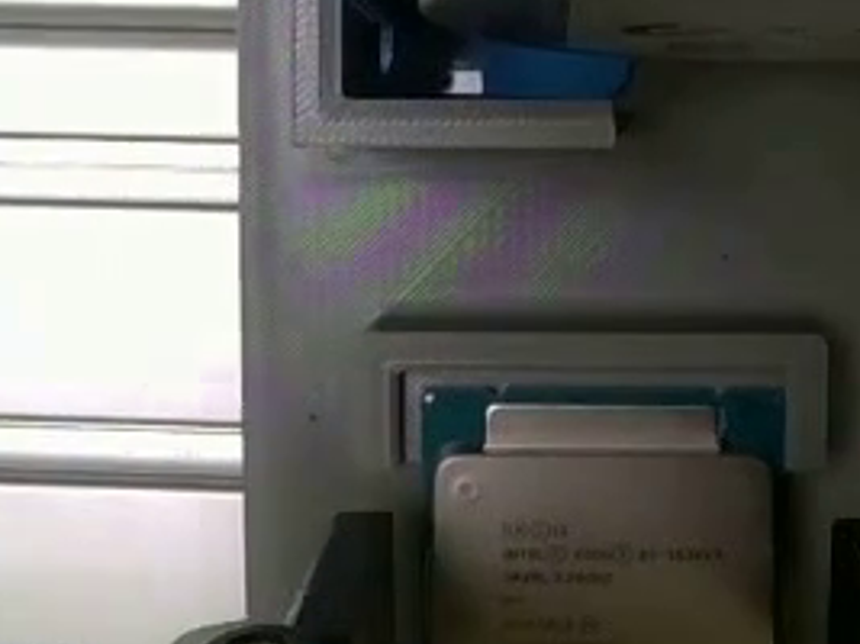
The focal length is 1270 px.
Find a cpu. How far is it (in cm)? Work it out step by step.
Pixel: (600, 597)
Edge pixels: (423, 587), (774, 587)
Span in the image = 774 - 423 = 351 px
Actual span ≈ 4.3 cm
Depth = focal length * actual span / span in the image = 1270 * 4.3 / 351 = 15.6 cm
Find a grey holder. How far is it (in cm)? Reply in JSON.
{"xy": [607, 362], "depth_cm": 15.8}
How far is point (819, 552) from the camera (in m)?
0.166
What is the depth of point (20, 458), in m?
0.178
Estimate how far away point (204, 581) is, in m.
0.176
